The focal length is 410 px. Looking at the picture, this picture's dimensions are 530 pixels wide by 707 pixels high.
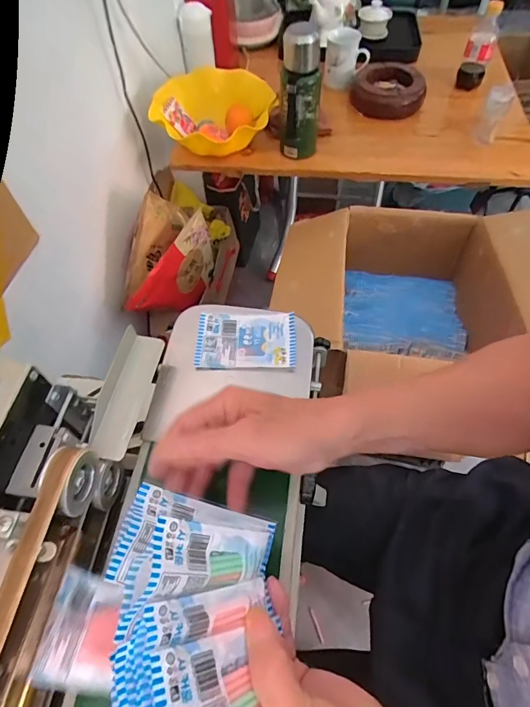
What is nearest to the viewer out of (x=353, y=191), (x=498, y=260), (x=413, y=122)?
(x=498, y=260)

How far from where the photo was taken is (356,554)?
0.53 m

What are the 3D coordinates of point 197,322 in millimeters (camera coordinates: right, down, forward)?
(-75, -34, 453)

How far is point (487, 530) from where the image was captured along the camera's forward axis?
1.383 ft

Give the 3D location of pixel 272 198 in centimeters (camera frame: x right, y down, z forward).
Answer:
(3.0, -61.8, 163.0)

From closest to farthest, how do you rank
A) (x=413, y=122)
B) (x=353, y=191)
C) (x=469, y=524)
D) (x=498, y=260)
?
(x=469, y=524)
(x=498, y=260)
(x=413, y=122)
(x=353, y=191)

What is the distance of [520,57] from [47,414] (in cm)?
195.4

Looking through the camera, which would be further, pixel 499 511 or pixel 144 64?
pixel 144 64

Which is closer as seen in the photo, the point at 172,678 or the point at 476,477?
the point at 172,678

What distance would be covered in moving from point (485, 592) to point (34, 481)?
0.42m

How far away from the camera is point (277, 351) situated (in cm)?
42.3

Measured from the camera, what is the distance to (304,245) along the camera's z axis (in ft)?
2.48

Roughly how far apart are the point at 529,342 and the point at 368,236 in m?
0.59

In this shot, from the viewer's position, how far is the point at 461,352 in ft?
2.60

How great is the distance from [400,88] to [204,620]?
113.3cm

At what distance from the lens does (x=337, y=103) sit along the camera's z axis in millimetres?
1009

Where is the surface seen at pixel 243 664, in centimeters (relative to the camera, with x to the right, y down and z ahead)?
(-1.2, 17.8, 23.4)

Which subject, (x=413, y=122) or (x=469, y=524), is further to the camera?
(x=413, y=122)

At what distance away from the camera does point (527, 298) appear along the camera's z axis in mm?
646

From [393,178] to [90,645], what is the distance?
91.2 cm

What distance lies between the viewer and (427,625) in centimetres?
39.3

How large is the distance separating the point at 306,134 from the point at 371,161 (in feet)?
0.48

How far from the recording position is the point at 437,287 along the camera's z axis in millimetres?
919
